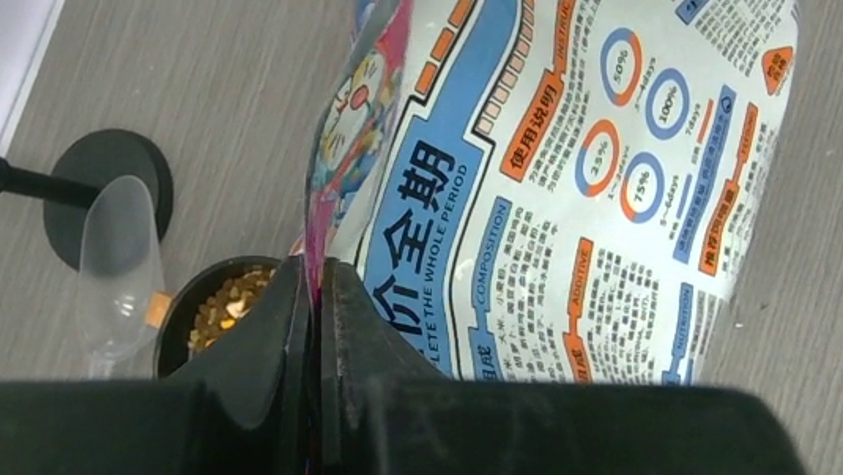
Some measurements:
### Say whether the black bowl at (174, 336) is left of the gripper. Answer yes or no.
Yes

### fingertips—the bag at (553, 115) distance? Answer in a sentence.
The bag at (553, 115) is located 9.1cm from the end effector's fingertips.

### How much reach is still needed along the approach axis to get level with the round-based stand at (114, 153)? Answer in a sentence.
Measured along the approach axis, the fingertips are short of the round-based stand at (114, 153) by 26.1cm.

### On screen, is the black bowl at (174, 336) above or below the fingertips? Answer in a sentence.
In the 2D image, the black bowl at (174, 336) is below the fingertips.

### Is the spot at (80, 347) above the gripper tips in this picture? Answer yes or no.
No.

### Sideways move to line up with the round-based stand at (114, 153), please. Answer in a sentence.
Relative to the jaws, the side-to-side position of the round-based stand at (114, 153) is 15.1cm to the left.

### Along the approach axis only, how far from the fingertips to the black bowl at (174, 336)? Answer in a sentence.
Counting only the direction the gripper points, the black bowl at (174, 336) is ahead of the jaw tips by 12.0cm.

